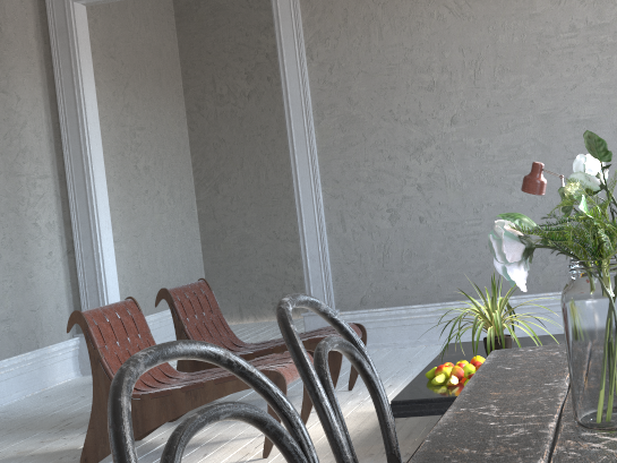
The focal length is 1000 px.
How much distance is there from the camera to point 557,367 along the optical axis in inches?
68.0

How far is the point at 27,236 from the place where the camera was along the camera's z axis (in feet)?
23.9

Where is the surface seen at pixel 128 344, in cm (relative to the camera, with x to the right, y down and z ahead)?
(-84, 53, 485)

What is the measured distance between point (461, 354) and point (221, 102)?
18.8 feet

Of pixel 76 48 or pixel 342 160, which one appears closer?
pixel 342 160

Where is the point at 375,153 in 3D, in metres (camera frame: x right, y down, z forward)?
(0.47, -0.55, 6.98)

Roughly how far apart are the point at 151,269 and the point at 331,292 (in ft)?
7.91

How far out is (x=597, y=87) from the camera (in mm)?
6473

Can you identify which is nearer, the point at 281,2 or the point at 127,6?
the point at 281,2

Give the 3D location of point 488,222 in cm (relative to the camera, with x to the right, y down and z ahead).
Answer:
(123, -6, 676)

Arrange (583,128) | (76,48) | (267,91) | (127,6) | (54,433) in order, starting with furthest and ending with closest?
(267,91), (127,6), (76,48), (583,128), (54,433)

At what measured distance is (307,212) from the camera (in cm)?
713

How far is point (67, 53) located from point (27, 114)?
565mm

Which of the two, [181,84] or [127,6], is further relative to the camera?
[181,84]

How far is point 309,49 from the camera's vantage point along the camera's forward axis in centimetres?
707

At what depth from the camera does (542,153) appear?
21.7ft

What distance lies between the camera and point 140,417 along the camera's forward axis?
15.0 feet

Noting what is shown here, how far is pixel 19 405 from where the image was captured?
670cm

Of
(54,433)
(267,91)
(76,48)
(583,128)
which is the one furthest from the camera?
(267,91)

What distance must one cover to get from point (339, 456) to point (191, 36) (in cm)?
877

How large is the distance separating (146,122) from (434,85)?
329cm

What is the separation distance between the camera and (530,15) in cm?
658

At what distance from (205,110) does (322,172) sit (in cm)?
309
